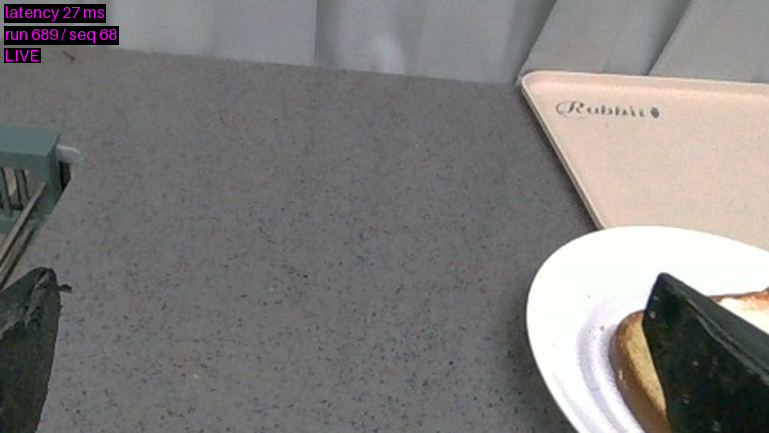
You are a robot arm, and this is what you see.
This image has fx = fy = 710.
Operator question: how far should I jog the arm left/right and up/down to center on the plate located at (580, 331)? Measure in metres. 0.163 meters right; 0.214 meters down
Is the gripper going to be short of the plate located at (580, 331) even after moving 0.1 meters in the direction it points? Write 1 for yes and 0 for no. 1
